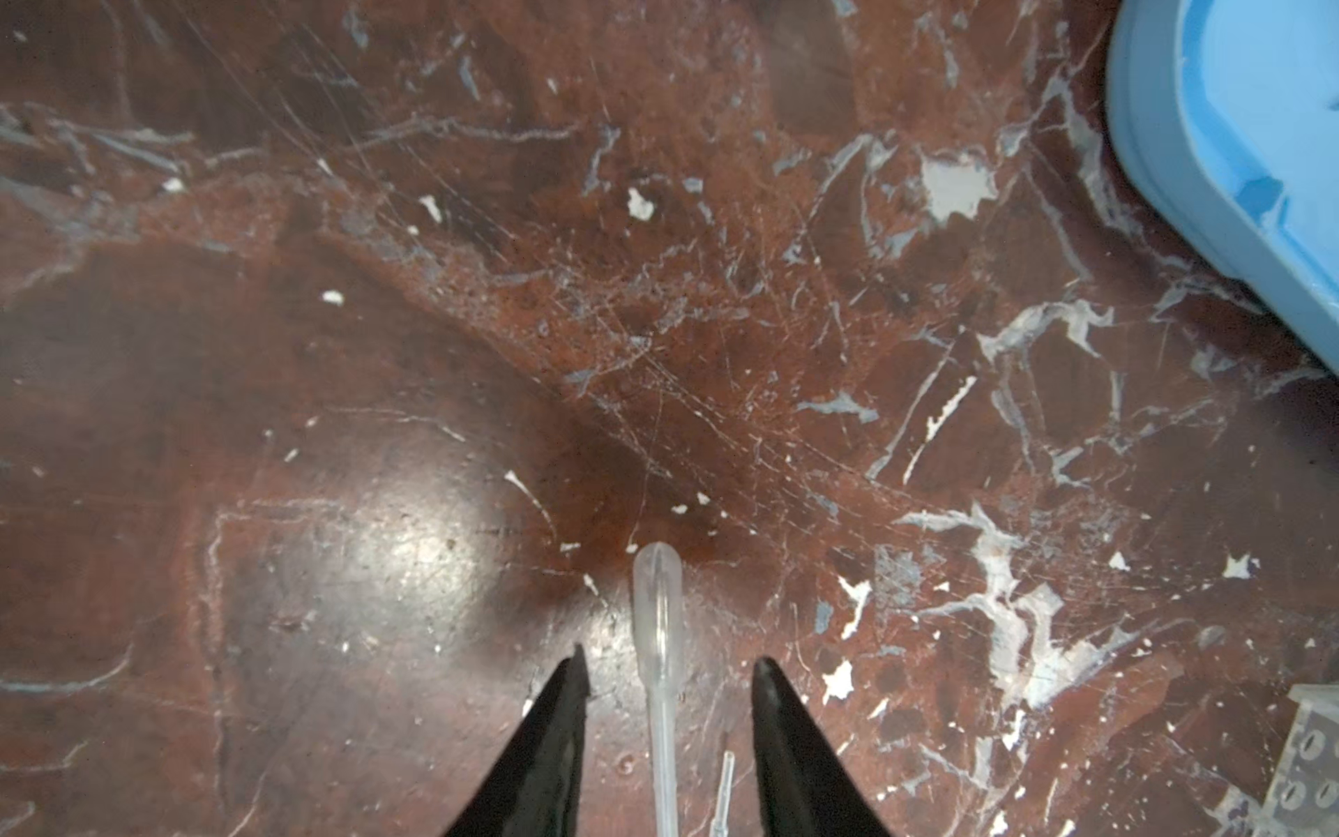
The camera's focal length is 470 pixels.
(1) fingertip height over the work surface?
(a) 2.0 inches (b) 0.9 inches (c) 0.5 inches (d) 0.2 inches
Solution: b
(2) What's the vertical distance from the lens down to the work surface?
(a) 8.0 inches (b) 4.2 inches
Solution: b
